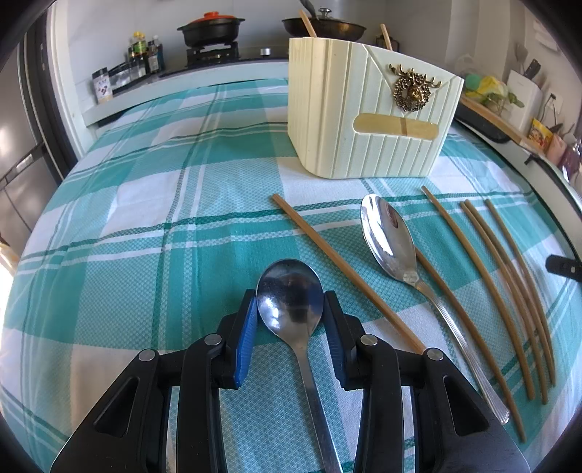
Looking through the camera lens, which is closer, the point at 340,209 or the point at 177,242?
the point at 177,242

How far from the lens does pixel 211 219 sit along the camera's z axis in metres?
0.163

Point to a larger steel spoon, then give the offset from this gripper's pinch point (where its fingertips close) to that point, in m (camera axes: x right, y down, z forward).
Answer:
(389, 237), offset (0.064, -0.037, 0.005)

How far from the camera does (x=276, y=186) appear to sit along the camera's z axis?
7.41 inches

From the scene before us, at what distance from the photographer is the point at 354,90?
133mm

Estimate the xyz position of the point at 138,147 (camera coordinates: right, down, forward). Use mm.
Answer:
(-221, -137, 255)

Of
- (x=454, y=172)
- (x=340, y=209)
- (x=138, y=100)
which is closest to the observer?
(x=340, y=209)

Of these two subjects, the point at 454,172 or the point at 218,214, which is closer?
the point at 218,214

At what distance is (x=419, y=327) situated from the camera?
11.2 centimetres

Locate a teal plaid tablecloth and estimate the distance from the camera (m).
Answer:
(145, 218), 0.163 m

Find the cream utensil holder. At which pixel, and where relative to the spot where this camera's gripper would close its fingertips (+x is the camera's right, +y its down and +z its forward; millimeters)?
[366,116], offset (62, -134, 22)

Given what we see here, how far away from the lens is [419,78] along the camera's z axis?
12.1 centimetres

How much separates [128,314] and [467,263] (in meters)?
0.252

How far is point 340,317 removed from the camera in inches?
3.47

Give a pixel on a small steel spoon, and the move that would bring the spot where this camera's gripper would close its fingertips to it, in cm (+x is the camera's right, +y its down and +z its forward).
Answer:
(290, 291), offset (0.1, -1.0, -2.2)

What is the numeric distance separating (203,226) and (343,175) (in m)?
0.129

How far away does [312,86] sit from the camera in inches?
5.73

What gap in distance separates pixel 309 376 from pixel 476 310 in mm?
128

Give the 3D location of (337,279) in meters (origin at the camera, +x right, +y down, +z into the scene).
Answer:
(0.029, 0.024, 0.135)

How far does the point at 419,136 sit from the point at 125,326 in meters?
0.281

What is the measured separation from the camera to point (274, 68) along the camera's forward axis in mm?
455
